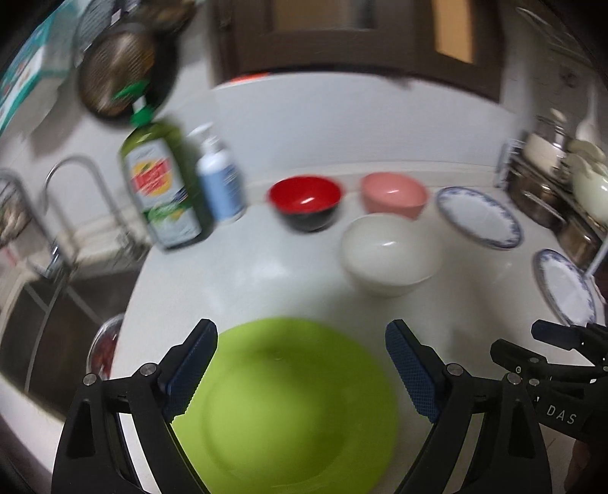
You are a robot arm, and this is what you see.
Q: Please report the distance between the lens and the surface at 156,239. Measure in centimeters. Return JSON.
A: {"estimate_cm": 33.1}
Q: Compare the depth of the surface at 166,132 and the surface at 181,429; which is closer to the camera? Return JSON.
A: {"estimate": "surface at 181,429"}
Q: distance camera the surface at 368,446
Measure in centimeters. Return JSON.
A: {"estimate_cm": 14.1}
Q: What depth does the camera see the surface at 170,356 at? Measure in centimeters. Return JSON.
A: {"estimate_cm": 7.4}
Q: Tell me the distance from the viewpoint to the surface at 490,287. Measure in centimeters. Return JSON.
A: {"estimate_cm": 25.3}
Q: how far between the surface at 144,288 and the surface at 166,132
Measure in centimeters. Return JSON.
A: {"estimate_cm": 23.4}
